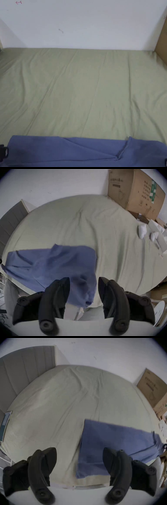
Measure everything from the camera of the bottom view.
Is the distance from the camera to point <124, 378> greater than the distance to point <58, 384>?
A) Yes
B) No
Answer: A)
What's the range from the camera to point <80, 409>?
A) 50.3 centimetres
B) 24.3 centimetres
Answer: B)
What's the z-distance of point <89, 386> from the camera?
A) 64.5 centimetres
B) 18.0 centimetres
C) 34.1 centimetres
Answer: C)
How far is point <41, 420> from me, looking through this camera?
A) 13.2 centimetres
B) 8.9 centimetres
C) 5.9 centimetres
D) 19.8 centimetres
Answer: D)
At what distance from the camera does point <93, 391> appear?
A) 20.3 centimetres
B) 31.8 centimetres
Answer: B)
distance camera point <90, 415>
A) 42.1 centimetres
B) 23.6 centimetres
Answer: B)
